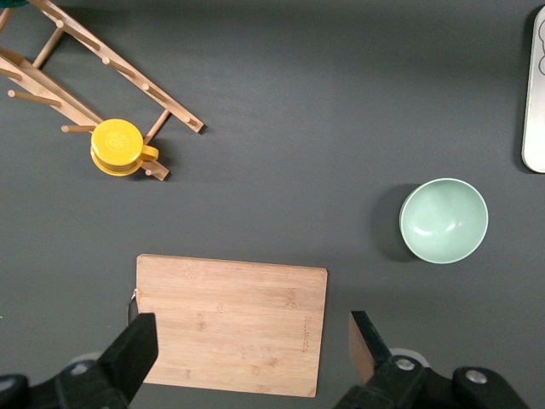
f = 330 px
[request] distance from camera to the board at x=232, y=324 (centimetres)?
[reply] 58.4 centimetres
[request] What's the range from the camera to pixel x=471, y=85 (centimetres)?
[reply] 53.8 centimetres
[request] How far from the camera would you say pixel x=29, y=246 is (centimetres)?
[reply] 58.9 centimetres
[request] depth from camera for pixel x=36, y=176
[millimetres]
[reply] 574 millimetres
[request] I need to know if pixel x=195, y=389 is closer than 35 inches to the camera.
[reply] yes
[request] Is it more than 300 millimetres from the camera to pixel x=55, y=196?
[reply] yes
